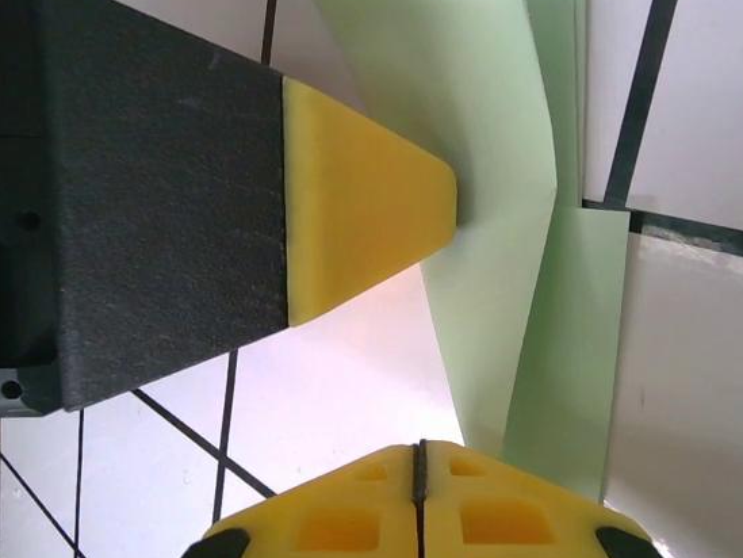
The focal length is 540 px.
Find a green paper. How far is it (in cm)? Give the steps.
Location: (558, 432)
Endpoints: (524, 346), (616, 356)
Size in pixels = sqrt((616 - 524)**2 + (356 - 346)**2) = 93 px
Actual size ~ 1.7 cm
Depth = focal length * actual size / size in pixels = 540 * 1.7 / 93 = 9.9 cm
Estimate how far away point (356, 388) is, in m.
0.135
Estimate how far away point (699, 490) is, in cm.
9.0
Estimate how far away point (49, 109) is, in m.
0.069
